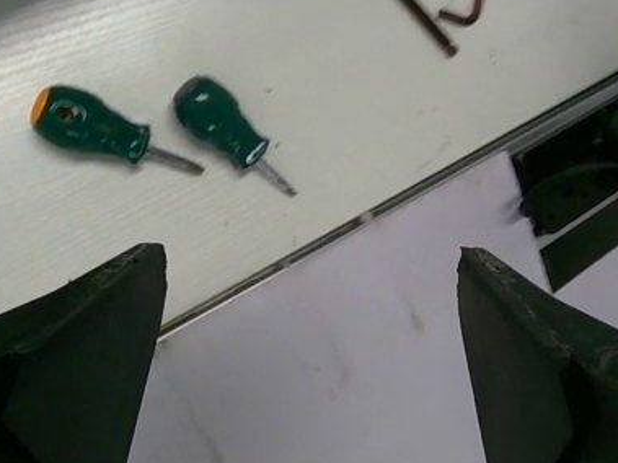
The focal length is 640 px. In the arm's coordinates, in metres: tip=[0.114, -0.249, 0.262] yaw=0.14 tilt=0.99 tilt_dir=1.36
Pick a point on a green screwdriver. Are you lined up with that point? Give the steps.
Green screwdriver: at (207, 110)
Where the gripper would land if lowered vertically: (126, 226)
Gap right in the image ~ 0.039 m
Gap up in the image ~ 0.066 m
Image right, in the arm's axes = (cos(yaw), sin(yaw)) = (cos(0.14), sin(0.14)) = (0.990, 0.140)
Image up, in the arm's axes = (-sin(yaw), cos(yaw)) = (-0.140, 0.990)
Move = gap right * image right + gap up * image up = 0.039 * (0.990, 0.140) + 0.066 * (-0.140, 0.990) = (0.029, 0.071) m
New position = tip + move = (0.114, -0.249) + (0.029, 0.071) = (0.143, -0.178) m
Length of the move = sqrt(0.029**2 + 0.071**2) = 0.077 m
Lined up (within 0.02 m)? 0.077 >= 0.02, so no
